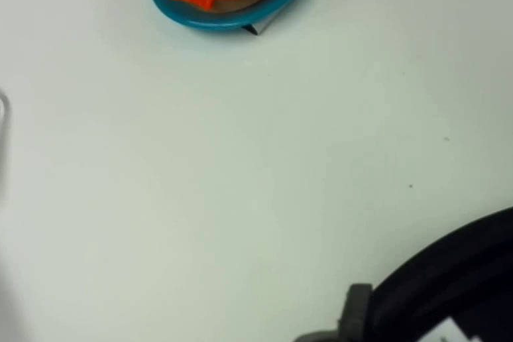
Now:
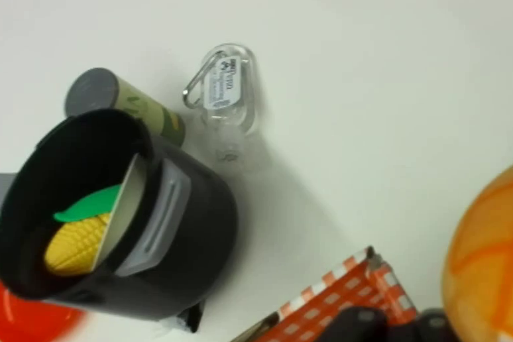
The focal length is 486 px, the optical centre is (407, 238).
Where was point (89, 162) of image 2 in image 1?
out of view
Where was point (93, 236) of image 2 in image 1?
out of view
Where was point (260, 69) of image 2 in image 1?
[6, 127]
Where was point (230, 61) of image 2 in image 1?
out of view
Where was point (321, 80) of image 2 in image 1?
[79, 163]
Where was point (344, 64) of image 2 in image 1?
[115, 150]
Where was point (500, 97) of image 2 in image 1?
[290, 245]
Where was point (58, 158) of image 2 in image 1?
out of view
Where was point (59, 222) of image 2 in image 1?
out of view
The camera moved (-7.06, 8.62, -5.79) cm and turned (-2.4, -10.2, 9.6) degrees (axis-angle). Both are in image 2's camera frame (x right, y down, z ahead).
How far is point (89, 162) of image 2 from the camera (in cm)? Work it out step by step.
Match in image 1: out of view, so can't triangulate
Estimated depth ~ 31.3 cm
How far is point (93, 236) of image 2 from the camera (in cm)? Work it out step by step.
Match in image 1: out of view, so can't triangulate
Estimated depth ~ 29.7 cm
